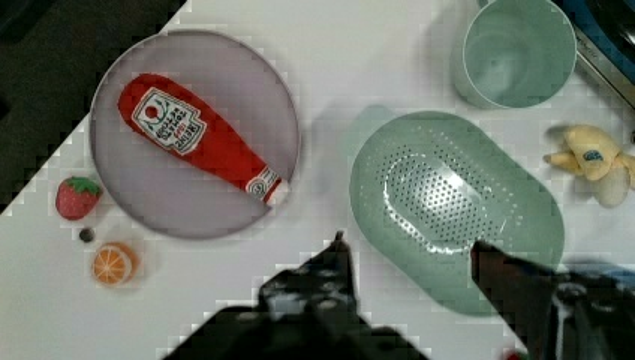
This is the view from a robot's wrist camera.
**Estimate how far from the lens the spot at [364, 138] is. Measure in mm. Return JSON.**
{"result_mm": 585}

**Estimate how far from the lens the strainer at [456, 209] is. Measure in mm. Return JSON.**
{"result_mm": 563}

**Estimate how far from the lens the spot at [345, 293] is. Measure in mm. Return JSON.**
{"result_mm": 118}

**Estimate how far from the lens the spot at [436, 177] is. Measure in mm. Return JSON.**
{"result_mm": 564}

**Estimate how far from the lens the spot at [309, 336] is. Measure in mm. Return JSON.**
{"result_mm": 102}

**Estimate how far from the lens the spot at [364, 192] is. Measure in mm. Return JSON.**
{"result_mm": 549}

